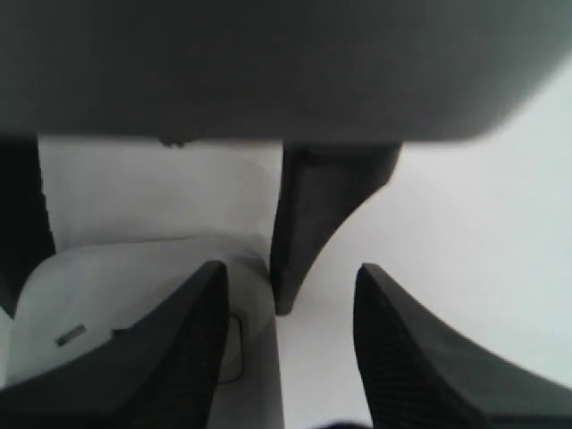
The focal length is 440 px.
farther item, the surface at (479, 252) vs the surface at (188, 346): The surface at (479, 252)
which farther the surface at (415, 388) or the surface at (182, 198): The surface at (182, 198)
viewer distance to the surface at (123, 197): 151 mm
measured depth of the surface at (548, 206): 168 mm
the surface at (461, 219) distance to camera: 162 mm
